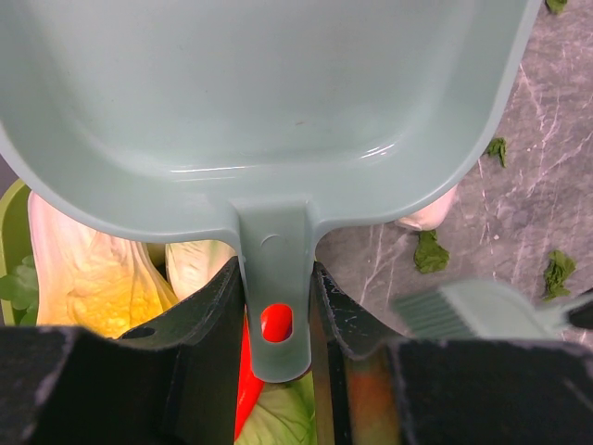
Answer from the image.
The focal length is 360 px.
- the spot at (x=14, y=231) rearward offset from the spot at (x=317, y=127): 19.2 cm
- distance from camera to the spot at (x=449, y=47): 11.7 cm
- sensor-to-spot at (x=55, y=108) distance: 11.6 cm
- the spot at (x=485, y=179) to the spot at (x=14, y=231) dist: 51.5 cm
